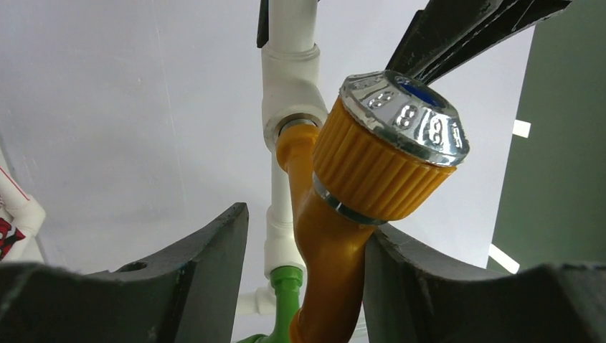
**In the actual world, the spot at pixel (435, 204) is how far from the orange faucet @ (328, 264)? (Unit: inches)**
25.6 in

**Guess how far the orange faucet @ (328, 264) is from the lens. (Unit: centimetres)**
10.4 cm

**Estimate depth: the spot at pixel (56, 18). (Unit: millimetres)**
428 mm

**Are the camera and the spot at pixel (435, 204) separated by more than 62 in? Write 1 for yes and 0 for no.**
0

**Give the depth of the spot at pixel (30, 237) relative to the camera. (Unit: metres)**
0.456 m

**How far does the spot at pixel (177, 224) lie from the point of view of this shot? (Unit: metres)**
0.574 m

